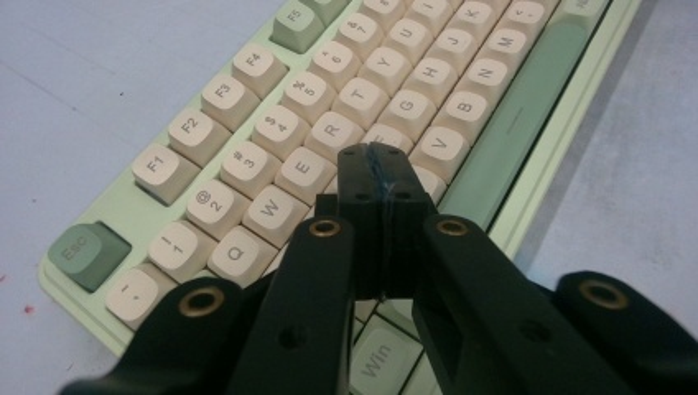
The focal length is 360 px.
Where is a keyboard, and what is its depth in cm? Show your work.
Location: (456, 79)
Edge pixels: (92, 204), (602, 78)
Size in the image = √((602 − 92)² + (204 − 78)²) = 525 px
True size ≈ 20.7 cm
Distance from the camera = focal length × true size / size in the image = 360 × 20.7 / 525 = 14.2 cm
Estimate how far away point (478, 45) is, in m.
0.150
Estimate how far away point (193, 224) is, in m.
0.126
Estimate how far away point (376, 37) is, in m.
0.152
